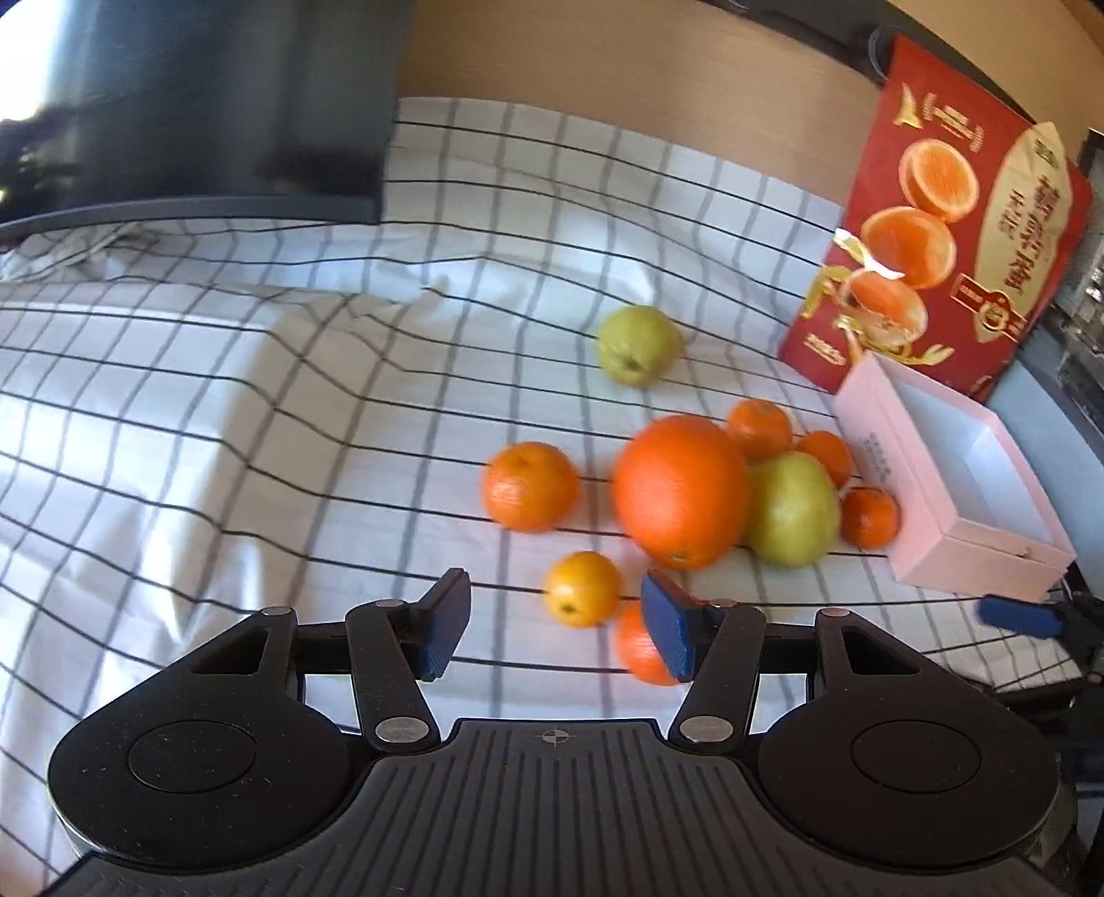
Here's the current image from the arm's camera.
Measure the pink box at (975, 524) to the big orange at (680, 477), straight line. about 8.5 inches
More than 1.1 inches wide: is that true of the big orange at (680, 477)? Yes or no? yes
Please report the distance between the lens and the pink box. about 9.7 inches
